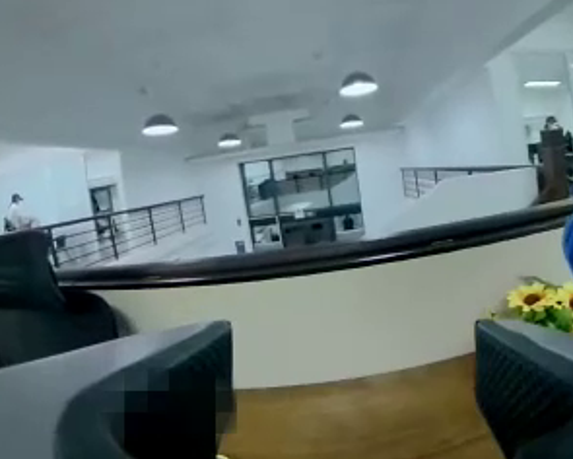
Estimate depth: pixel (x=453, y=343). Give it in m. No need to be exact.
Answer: 0.6 meters
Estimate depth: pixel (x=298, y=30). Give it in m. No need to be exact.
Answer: 3.5 meters
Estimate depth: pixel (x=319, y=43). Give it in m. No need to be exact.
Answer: 3.8 meters
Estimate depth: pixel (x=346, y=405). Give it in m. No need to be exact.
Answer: 0.5 meters
